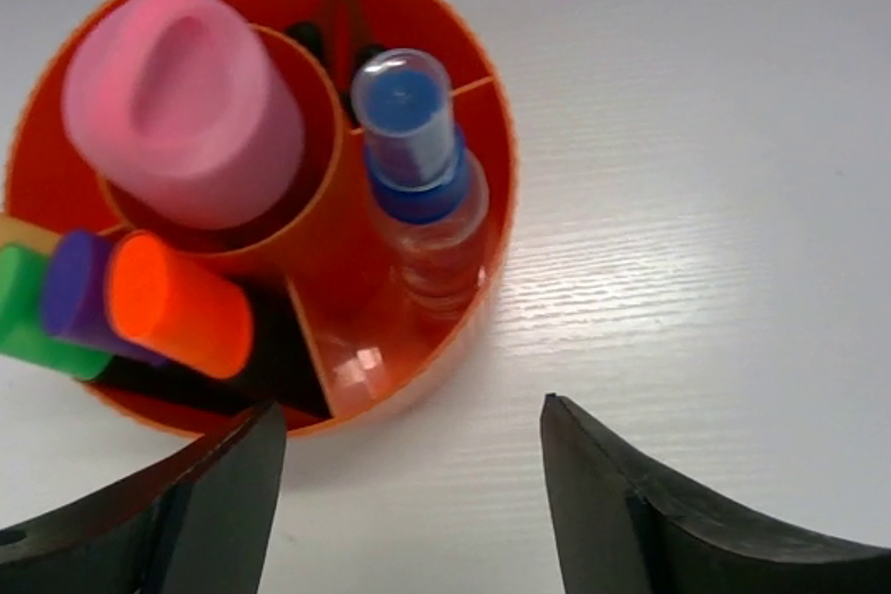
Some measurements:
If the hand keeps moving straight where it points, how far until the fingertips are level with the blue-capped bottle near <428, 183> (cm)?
2.8 cm

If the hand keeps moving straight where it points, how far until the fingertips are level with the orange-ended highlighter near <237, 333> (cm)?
2.1 cm

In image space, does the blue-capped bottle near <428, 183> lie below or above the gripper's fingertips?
above

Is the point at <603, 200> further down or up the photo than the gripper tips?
up

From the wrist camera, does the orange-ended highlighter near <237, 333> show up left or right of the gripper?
left

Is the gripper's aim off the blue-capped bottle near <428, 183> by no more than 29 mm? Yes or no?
no

